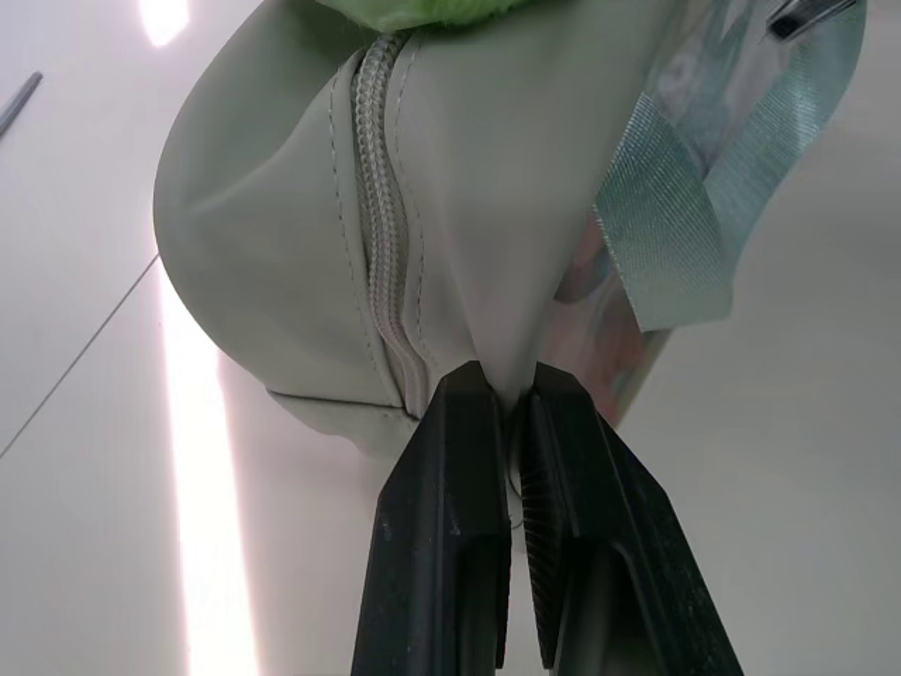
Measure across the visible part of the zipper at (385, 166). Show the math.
Physical size: about 7.3 cm
Opposite edges: (378, 41), (400, 398)
Size in the image = sqrt((400 - 378)^2 + (398 - 41)^2) = 358 px
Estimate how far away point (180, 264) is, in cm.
11.8
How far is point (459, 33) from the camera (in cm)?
8.5
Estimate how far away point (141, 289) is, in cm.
28.1
